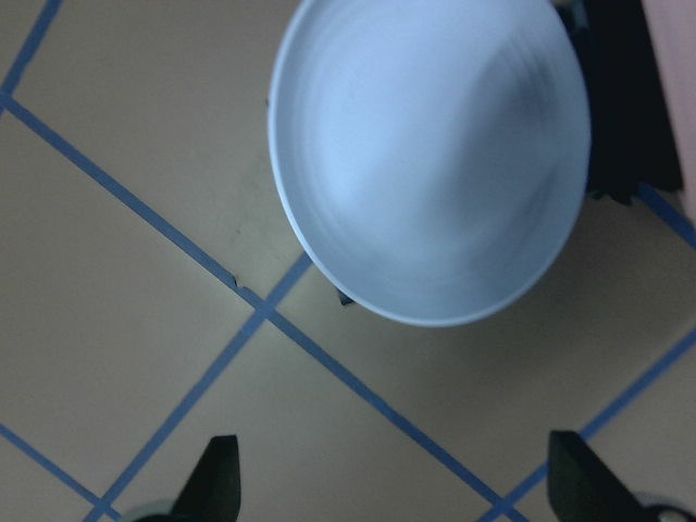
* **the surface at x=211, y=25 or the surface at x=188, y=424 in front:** the surface at x=211, y=25
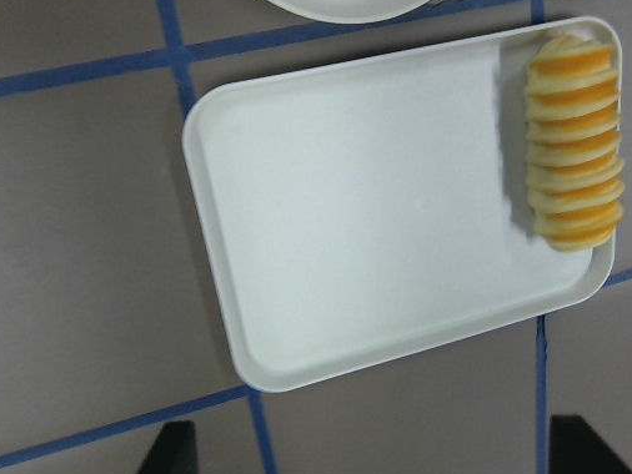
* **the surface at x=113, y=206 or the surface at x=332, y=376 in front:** the surface at x=113, y=206
